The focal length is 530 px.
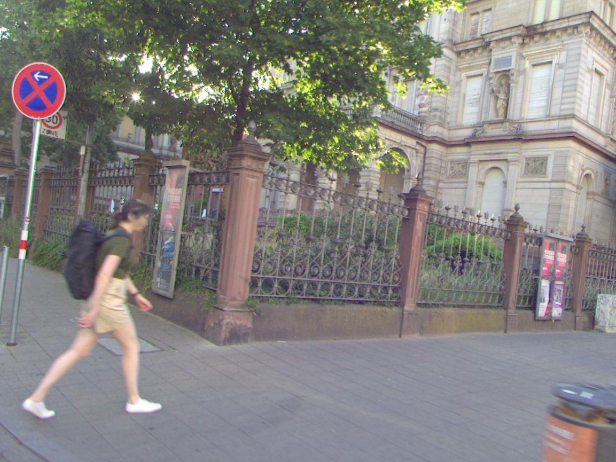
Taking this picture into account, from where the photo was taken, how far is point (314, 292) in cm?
781

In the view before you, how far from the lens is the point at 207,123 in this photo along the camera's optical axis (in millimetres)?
8560

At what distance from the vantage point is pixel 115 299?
4250 mm

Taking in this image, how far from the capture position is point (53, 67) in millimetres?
6078

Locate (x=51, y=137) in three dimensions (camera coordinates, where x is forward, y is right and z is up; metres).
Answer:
(10.97, -4.95, 1.73)

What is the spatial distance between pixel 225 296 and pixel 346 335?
211 cm

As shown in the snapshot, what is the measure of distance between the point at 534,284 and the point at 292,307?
7.31 m

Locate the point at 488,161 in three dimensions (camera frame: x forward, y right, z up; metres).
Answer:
(28.22, 9.90, 3.66)

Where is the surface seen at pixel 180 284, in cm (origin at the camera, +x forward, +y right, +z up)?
(807, -188, -78)

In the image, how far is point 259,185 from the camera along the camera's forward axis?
6987 mm

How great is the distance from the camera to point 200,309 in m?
7.35

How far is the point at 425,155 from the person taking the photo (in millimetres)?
30070

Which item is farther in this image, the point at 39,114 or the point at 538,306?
the point at 538,306

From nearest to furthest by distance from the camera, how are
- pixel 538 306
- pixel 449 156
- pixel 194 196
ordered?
pixel 194 196 → pixel 538 306 → pixel 449 156

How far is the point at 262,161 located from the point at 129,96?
300 cm

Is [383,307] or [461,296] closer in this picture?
[383,307]

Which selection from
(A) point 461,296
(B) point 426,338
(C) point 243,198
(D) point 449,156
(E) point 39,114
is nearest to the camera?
(E) point 39,114

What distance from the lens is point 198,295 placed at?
7.42 m

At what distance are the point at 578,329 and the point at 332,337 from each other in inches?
334

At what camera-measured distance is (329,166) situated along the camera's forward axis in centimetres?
884

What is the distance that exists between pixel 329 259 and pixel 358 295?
741 mm

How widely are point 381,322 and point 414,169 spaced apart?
22.5m

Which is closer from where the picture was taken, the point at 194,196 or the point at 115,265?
the point at 115,265
